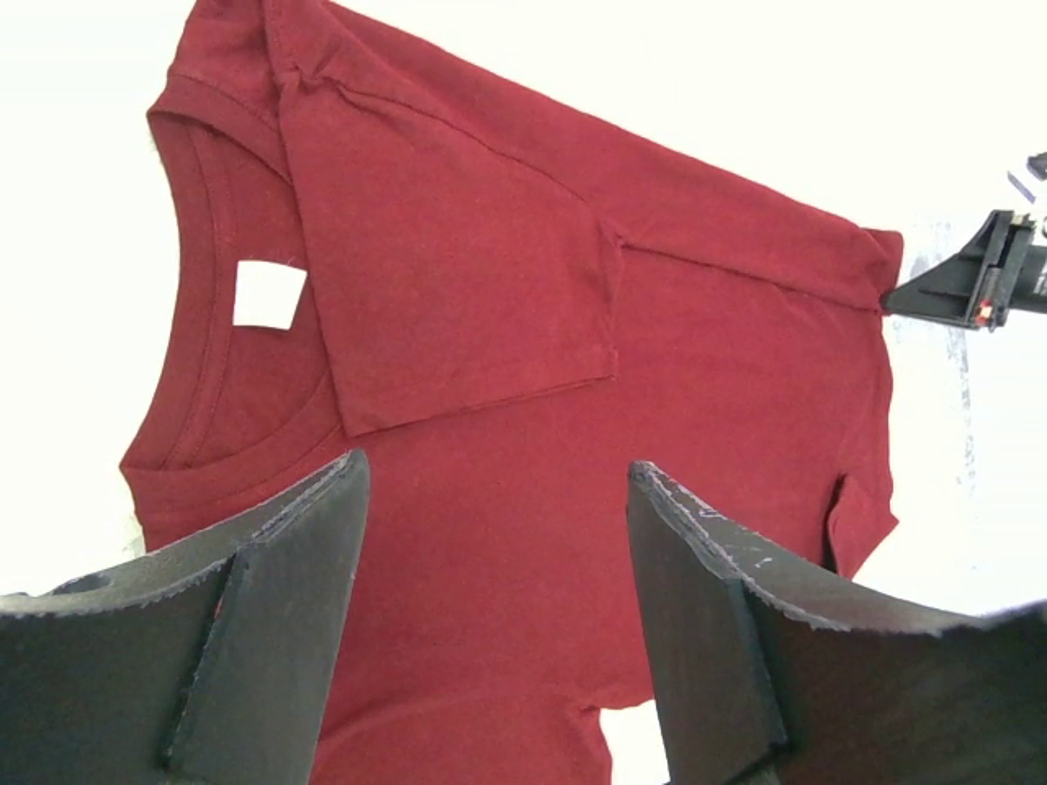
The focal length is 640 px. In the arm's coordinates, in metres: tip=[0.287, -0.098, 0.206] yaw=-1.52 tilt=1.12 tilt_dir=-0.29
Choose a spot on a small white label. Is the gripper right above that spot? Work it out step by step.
Small white label: pixel (267, 285)
Spot straight below the gripper: (287, 474)
Error right in the picture: about -0.017 m
Error up in the picture: about 0.089 m
Picture right, in the arm's axes = (cos(yaw), sin(yaw)) = (cos(-1.52), sin(-1.52)) = (0.051, -0.999)
Picture up, in the arm's axes = (-sin(yaw), cos(yaw)) = (0.999, 0.051)
Move = error right * picture right + error up * picture up = -0.017 * (0.051, -0.999) + 0.089 * (0.999, 0.051) = (0.088, 0.022) m
New position = tip + move = (0.287, -0.098) + (0.088, 0.022) = (0.375, -0.076) m
Length of the move = sqrt(0.088^2 + 0.022^2) = 0.091 m
Lined up (within 0.02 m)? 0.091 >= 0.02, so no
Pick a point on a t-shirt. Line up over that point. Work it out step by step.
T-shirt: pixel (550, 301)
Spot straight below the gripper: (287, 474)
Error right in the picture: about 0.152 m
Error up in the picture: about 0.109 m
Picture right, in the arm's axes = (cos(yaw), sin(yaw)) = (cos(-1.52), sin(-1.52)) = (0.051, -0.999)
Picture up, in the arm's axes = (-sin(yaw), cos(yaw)) = (0.999, 0.051)
Move = error right * picture right + error up * picture up = 0.152 * (0.051, -0.999) + 0.109 * (0.999, 0.051) = (0.117, -0.146) m
New position = tip + move = (0.287, -0.098) + (0.117, -0.146) = (0.404, -0.244) m
Length of the move = sqrt(0.117^2 + (-0.146)^2) = 0.187 m
Lined up before moving (within 0.02 m)? 0.187 >= 0.02, so no
